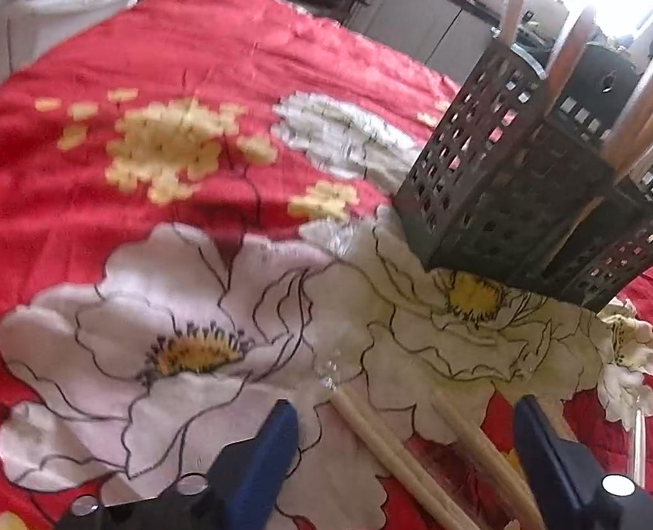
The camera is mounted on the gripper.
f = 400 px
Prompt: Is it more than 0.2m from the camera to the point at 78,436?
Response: Nope

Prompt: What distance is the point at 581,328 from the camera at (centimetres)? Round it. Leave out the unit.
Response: 23

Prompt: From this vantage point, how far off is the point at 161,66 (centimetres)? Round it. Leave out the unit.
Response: 24

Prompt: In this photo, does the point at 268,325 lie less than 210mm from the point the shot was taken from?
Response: Yep

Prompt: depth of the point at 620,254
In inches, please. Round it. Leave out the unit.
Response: 8

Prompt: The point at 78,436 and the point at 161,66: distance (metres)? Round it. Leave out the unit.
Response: 0.25

